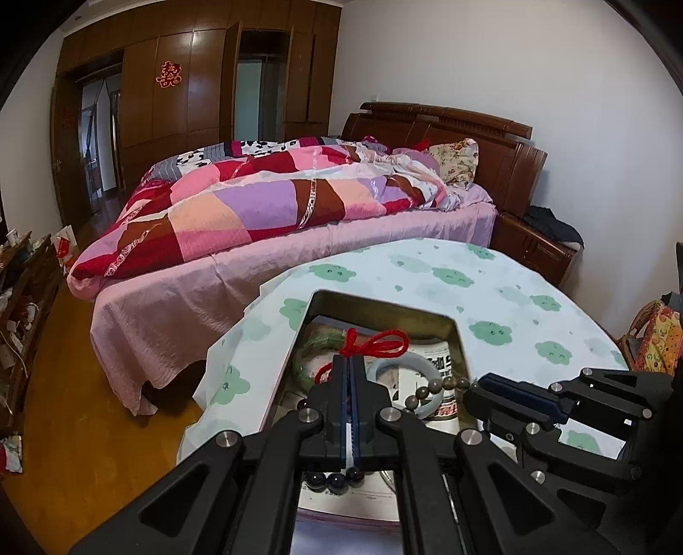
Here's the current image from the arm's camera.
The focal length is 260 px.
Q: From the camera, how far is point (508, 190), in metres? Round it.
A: 1.32 m
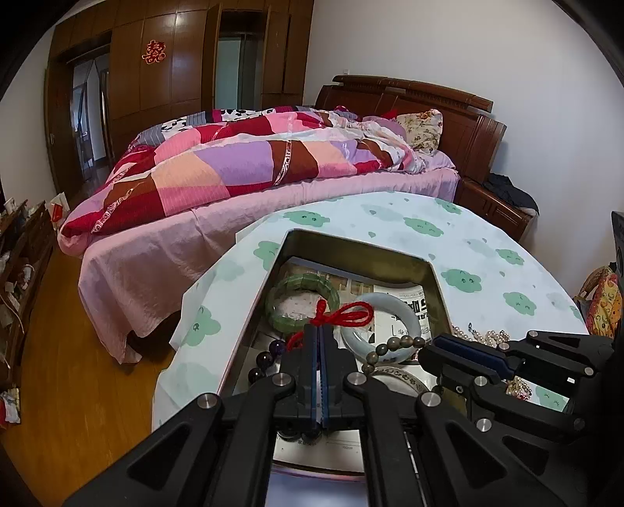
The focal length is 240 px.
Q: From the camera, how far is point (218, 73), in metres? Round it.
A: 2.52 m
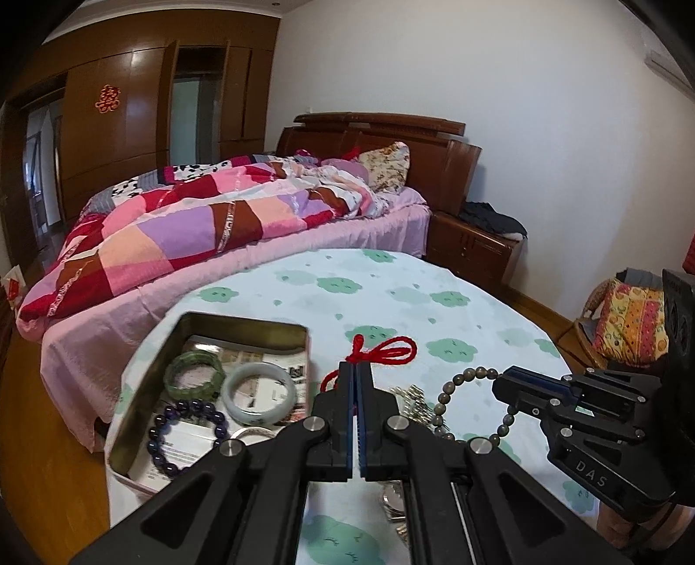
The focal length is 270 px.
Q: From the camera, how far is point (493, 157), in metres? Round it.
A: 1.45 m
